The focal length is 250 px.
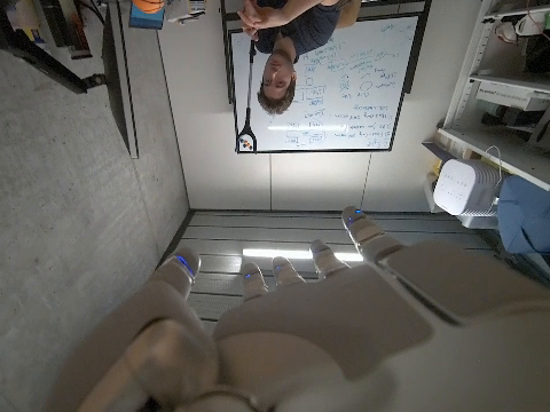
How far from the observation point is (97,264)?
1.26m

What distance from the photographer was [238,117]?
78.79 inches

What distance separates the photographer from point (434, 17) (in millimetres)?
1934

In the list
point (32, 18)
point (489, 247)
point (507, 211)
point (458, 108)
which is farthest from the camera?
point (489, 247)

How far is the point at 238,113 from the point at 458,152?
5.285 ft

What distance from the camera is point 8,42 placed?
1.841 feet

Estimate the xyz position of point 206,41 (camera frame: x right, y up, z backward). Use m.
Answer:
(-0.551, 1.197, -2.016)

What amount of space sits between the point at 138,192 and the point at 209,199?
1.02 meters

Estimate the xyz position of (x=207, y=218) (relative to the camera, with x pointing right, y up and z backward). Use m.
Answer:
(-0.707, -0.116, -2.572)

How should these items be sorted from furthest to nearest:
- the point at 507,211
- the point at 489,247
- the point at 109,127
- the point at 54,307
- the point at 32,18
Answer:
1. the point at 489,247
2. the point at 507,211
3. the point at 109,127
4. the point at 54,307
5. the point at 32,18

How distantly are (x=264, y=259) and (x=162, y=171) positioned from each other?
1101mm

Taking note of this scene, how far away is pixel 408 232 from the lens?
2.37 metres

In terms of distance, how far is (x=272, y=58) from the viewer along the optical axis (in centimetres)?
133.1

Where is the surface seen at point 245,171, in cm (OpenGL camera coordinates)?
(-30.1, 31.4, -250.2)

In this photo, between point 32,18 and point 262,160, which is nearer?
point 32,18

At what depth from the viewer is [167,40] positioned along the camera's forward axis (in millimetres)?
2015

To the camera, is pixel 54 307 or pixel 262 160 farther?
pixel 262 160

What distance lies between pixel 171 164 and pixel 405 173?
2.11 m

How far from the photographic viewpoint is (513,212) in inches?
63.17

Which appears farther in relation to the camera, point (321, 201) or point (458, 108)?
point (321, 201)

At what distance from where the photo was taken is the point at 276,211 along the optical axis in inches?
105.45

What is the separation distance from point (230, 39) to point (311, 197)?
1.44m

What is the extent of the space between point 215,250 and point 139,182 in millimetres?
822
